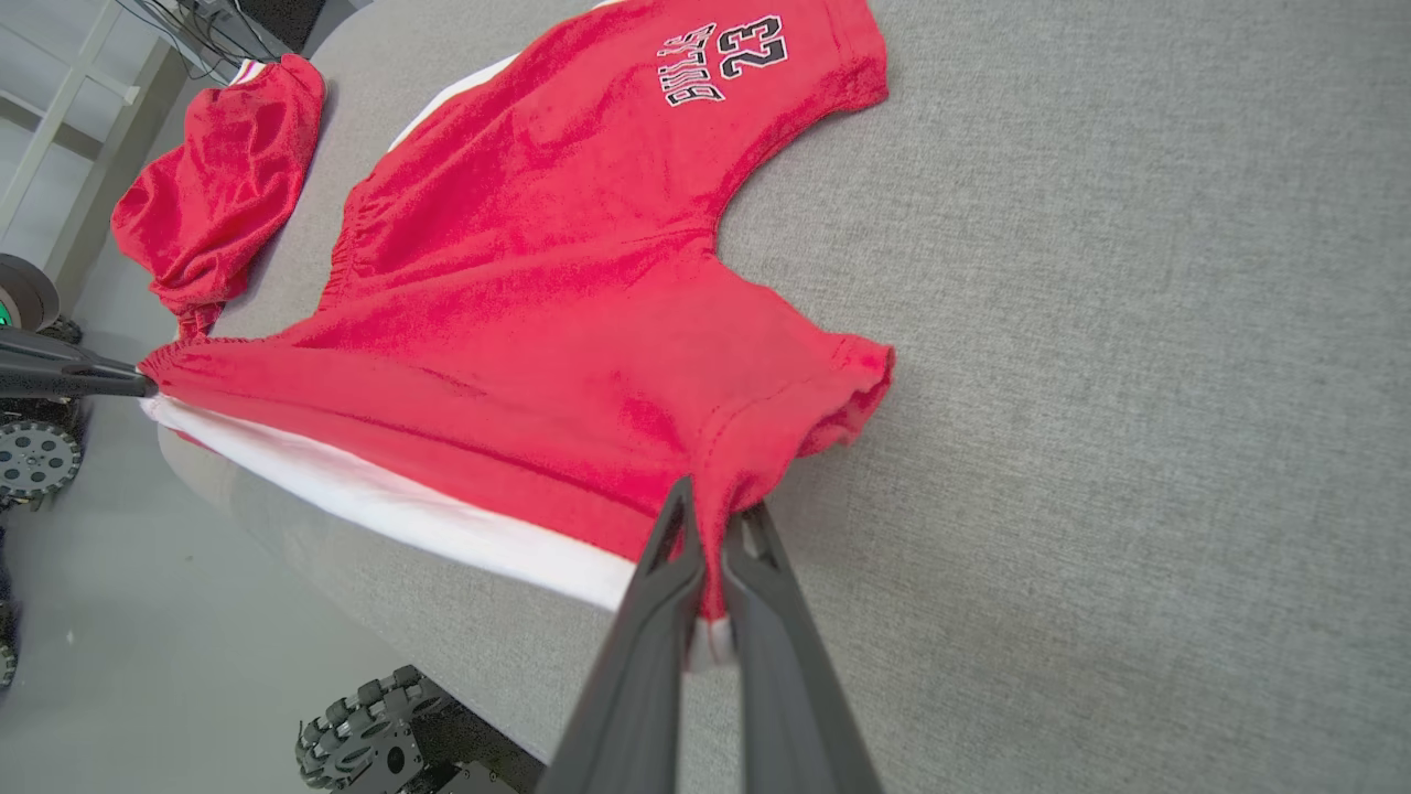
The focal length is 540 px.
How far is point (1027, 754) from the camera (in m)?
0.148
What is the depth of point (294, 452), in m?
0.203
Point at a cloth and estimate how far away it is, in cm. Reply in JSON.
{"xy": [207, 202], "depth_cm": 41.5}
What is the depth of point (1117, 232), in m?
0.173
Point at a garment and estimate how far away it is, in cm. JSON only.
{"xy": [536, 360], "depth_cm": 23.2}
